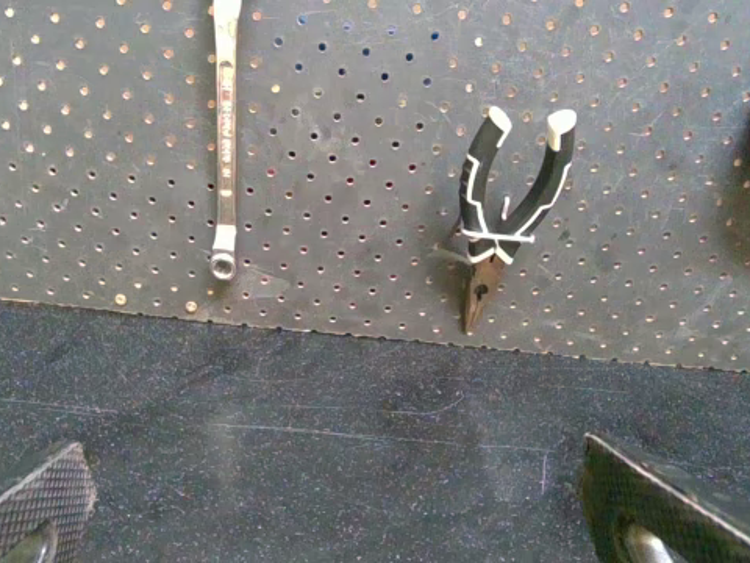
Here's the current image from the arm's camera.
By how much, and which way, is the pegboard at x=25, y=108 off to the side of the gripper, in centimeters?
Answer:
left 20.1 centimeters
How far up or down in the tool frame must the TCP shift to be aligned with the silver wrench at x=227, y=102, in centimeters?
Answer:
up 3.6 centimeters
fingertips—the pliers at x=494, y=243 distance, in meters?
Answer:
0.248 meters
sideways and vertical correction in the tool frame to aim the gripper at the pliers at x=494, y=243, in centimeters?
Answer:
right 9.2 centimeters; down 4.3 centimeters
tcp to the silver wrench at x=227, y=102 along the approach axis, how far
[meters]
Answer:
0.241 meters
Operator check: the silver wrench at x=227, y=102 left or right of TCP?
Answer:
left
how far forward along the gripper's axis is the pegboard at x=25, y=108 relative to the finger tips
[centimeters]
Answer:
24.5 centimeters
